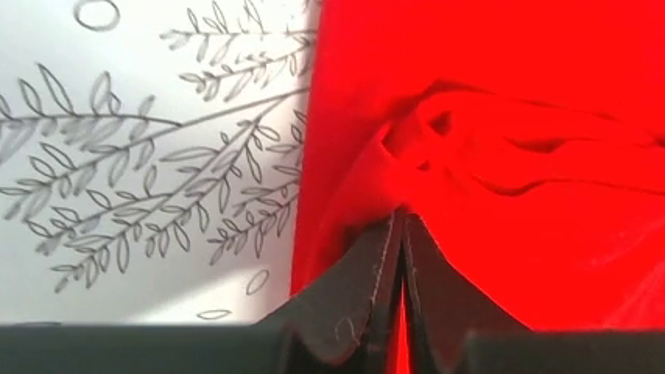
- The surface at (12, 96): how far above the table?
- 0 mm
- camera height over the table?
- 106 mm
